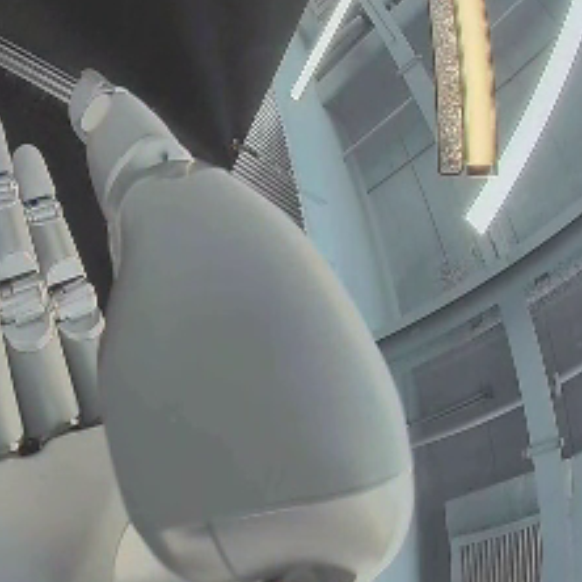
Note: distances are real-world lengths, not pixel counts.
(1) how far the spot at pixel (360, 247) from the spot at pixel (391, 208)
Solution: 399 millimeters
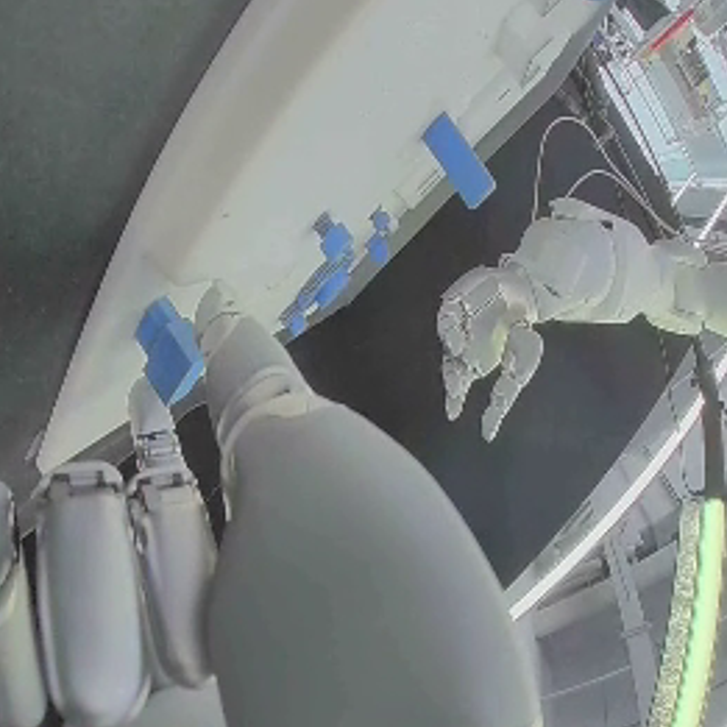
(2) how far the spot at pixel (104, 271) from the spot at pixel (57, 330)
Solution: 19 millimeters
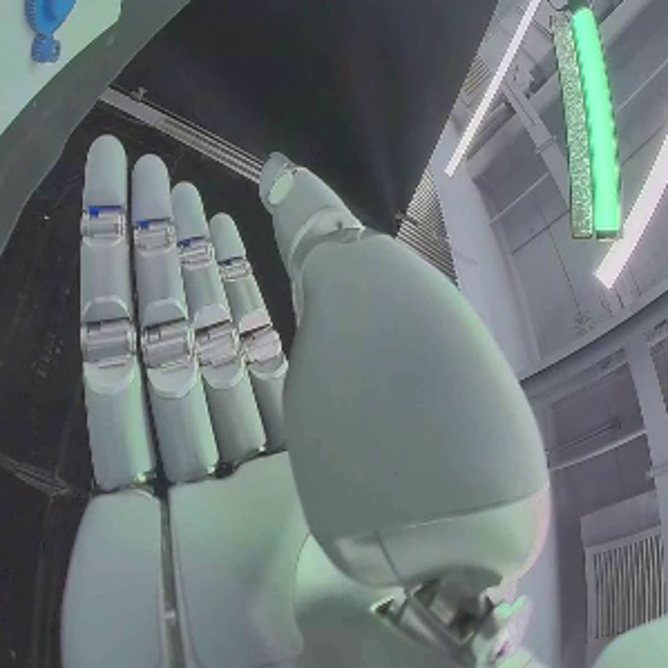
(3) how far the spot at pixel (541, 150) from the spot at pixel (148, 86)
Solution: 2660 millimeters
